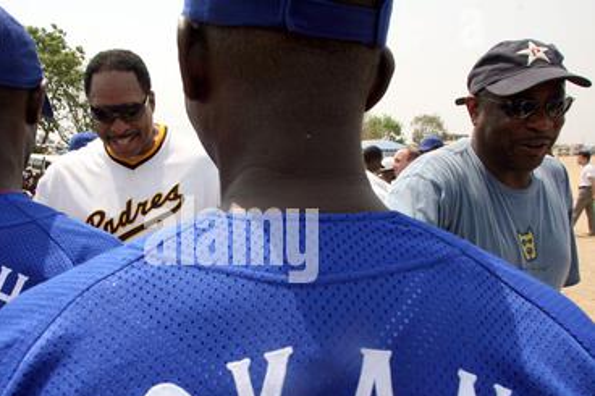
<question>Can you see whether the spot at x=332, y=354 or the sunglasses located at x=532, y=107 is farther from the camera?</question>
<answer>sunglasses located at x=532, y=107</answer>
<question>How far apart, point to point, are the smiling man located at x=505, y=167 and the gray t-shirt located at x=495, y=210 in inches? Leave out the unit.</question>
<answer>3.6</answer>
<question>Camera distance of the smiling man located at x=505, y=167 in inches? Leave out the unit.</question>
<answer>76.6</answer>
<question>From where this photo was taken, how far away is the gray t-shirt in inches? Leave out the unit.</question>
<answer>75.5</answer>
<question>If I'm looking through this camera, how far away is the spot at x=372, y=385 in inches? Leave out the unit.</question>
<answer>41.3</answer>
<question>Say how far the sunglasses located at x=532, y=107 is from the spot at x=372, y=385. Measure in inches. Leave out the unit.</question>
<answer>41.2</answer>
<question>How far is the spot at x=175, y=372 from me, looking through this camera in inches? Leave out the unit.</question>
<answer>41.1</answer>
